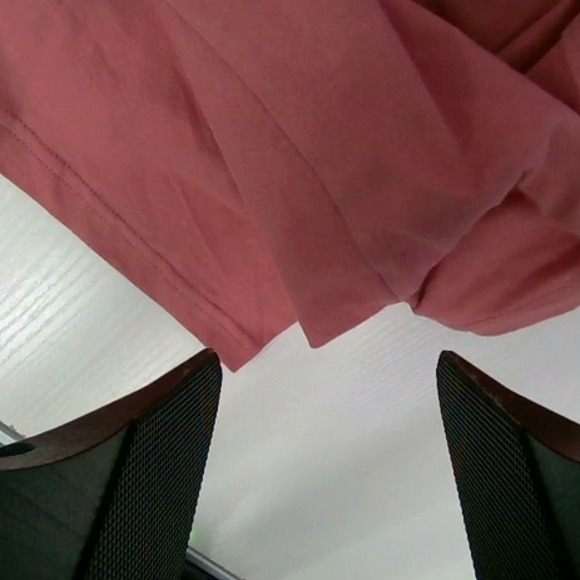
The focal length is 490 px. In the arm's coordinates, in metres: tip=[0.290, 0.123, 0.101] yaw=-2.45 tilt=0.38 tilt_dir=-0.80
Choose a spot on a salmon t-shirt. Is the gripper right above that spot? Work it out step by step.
Salmon t-shirt: pixel (317, 163)
Spot straight below the gripper: (330, 307)
Error right in the image: about -0.005 m
Error up in the image: about 0.051 m
Image right, in the arm's axes = (cos(yaw), sin(yaw)) = (cos(-2.45), sin(-2.45)) = (-0.770, -0.638)
Image up, in the arm's axes = (-sin(yaw), cos(yaw)) = (0.638, -0.770)
Move = error right * image right + error up * image up = -0.005 * (-0.770, -0.638) + 0.051 * (0.638, -0.770) = (0.036, -0.036) m
Goal = tip + move = (0.290, 0.123) + (0.036, -0.036) = (0.326, 0.087) m
Length of the move = sqrt(0.036^2 + (-0.036)^2) = 0.051 m
Lined up (within 0.02 m)? 0.051 >= 0.02, so no
